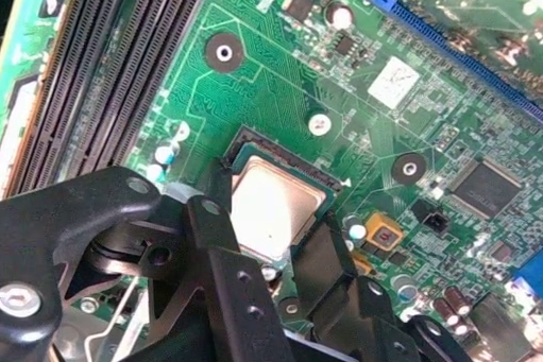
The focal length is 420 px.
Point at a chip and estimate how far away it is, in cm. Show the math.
Location: (485, 189)
Opposite edges: (469, 209), (501, 168)
Apparent size = √((501 − 469)² + (209 − 168)²) = 52 px
Actual size ≈ 1.8 cm
Distance = focal length × actual size ÷ apparent size = 420 × 1.8 ÷ 52 = 14.5 cm
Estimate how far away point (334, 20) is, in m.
0.116
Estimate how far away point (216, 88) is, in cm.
13.7
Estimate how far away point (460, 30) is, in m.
0.099
